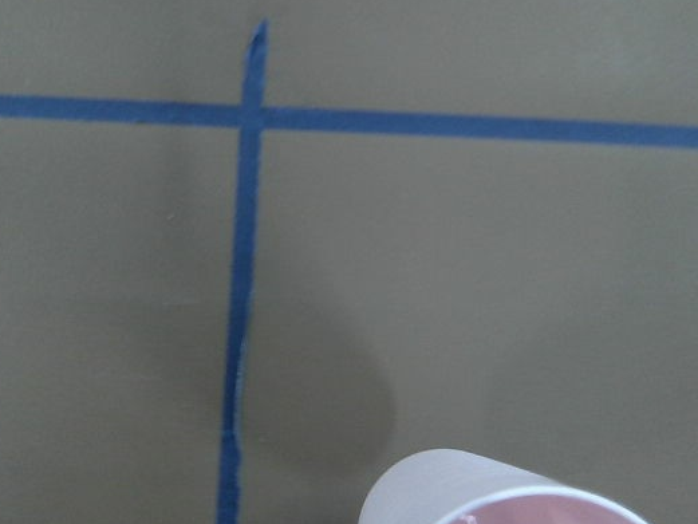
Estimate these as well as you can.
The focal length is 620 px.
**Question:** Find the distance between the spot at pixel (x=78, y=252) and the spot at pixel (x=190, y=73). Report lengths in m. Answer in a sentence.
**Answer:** The actual distance between the spot at pixel (x=78, y=252) and the spot at pixel (x=190, y=73) is close to 0.093 metres.

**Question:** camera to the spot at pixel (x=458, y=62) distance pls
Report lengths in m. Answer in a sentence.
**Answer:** The spot at pixel (x=458, y=62) has a depth from the camera of 0.282 metres.

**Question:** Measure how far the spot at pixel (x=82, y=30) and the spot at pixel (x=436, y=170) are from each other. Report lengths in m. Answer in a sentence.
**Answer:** The straight-line distance between the spot at pixel (x=82, y=30) and the spot at pixel (x=436, y=170) is 0.167 metres.

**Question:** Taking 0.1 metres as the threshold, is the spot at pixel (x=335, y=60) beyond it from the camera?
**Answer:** yes

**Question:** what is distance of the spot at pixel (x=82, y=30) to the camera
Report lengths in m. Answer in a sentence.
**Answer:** The depth of the spot at pixel (x=82, y=30) is 0.273 metres.

